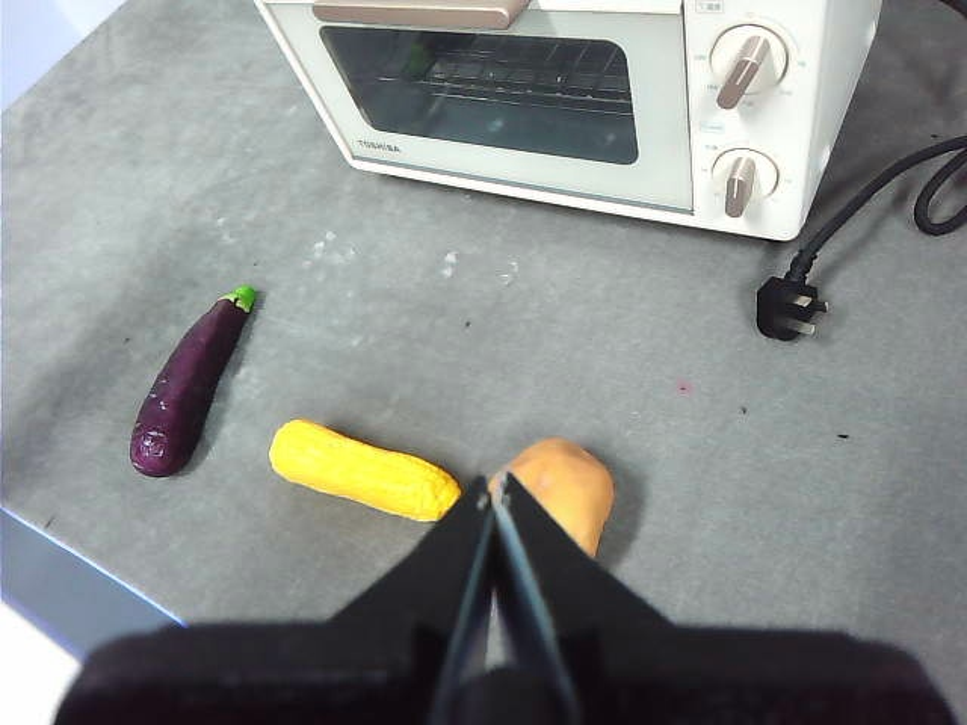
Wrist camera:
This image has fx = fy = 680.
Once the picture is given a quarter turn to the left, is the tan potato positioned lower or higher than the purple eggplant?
higher
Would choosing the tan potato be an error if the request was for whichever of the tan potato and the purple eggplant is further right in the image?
no
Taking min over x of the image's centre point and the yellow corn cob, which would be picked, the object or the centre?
the object
